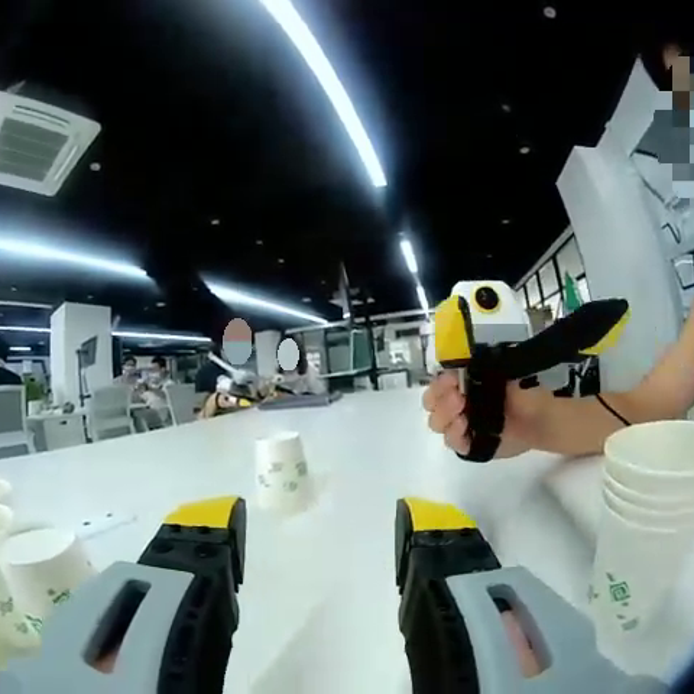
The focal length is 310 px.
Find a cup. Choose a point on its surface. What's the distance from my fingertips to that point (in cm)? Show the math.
Where the fingertips would meet: at (321, 479), depth ≈ 12.4 cm
Cup: at (284, 487), depth ≈ 32.0 cm
Ahead = object depth − fingertip depth = 32.0 − 12.4 = 19.6 cm
Right of the fingertips ≈ -4.6 cm
Down from the fingertips ≈ 9.0 cm
Straight-line distance = √(ahead² + right² + down²) = √(19.6² + (-4.6)² + 9.0²) = 22.1 cm
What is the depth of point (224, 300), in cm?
488.2
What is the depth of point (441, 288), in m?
5.248
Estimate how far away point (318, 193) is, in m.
2.705
